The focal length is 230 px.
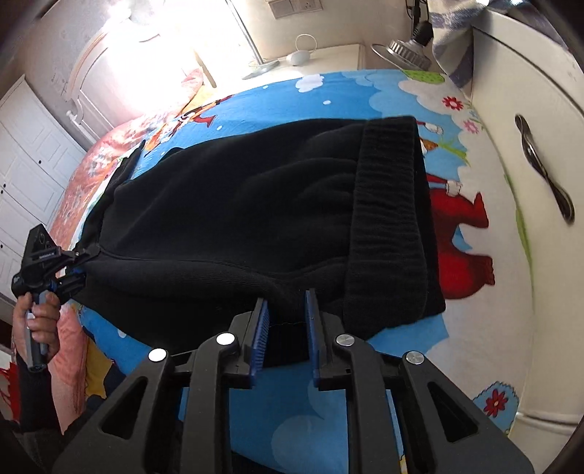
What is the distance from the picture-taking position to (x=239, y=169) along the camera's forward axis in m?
0.22

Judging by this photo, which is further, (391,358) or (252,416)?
(252,416)

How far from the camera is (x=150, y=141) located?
52.1 cm

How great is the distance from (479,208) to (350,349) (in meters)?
0.19

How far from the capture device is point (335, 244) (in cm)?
15.7

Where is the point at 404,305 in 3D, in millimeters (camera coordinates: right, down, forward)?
(64, 36, 116)

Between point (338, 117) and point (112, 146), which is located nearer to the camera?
point (338, 117)

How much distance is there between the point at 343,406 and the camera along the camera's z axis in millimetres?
130

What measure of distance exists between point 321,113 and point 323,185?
7.06 inches

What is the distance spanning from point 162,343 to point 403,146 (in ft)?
0.89

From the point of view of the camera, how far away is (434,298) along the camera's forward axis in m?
0.14

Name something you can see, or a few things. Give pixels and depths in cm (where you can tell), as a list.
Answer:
- nightstand [329, 58]: 47.7 cm
- lamp [405, 51]
- metal handle [544, 172]
- blue cartoon bed sheet [365, 90]: 28.7 cm

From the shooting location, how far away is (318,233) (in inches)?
6.55

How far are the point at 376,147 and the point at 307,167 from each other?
6.0 cm

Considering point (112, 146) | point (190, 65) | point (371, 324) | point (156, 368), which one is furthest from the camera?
point (112, 146)

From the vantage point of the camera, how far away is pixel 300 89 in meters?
0.34

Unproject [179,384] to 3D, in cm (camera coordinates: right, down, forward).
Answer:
(-4.0, 4.9, 6.0)

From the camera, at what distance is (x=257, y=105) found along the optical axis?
0.36 meters
